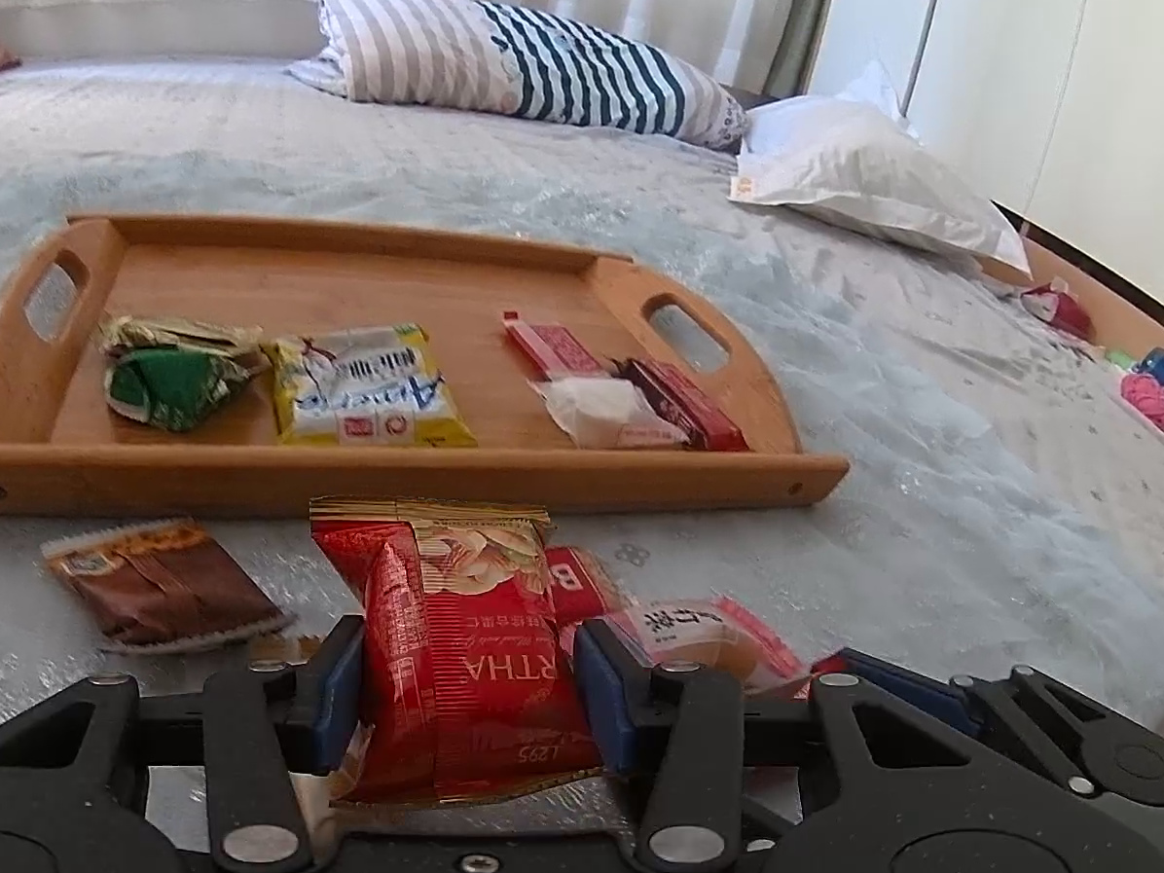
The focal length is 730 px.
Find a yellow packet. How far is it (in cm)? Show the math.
Location: (361, 386)
Edges: (275, 384), (447, 384)
Apparent size = 447 - 275 = 172 px
Physical size: about 6.9 cm
Depth = focal length * physical size / apparent size = 730 * 6.9 / 172 = 29.3 cm
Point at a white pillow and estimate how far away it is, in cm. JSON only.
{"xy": [825, 158], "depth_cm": 94.8}
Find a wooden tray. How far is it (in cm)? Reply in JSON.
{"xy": [47, 453], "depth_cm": 20.5}
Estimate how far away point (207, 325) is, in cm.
31.4
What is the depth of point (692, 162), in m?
1.199
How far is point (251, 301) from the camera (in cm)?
36.2
